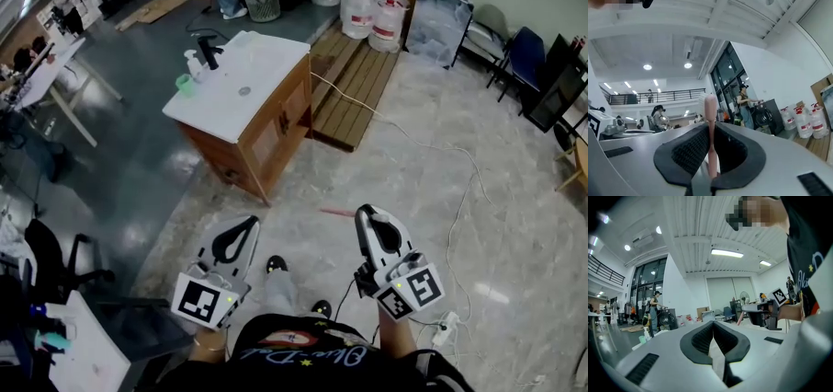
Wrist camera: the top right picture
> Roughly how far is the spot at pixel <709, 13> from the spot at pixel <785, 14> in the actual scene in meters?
~2.18 meters
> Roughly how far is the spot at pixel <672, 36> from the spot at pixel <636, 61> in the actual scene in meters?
~3.18 meters
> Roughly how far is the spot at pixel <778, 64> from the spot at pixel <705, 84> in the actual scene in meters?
~5.92 meters
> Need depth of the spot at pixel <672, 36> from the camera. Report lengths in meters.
~3.82 meters
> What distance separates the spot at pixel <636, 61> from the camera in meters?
~4.67 meters
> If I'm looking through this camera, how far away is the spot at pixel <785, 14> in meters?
~1.25 meters
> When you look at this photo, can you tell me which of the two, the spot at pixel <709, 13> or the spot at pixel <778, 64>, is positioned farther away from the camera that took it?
the spot at pixel <778, 64>
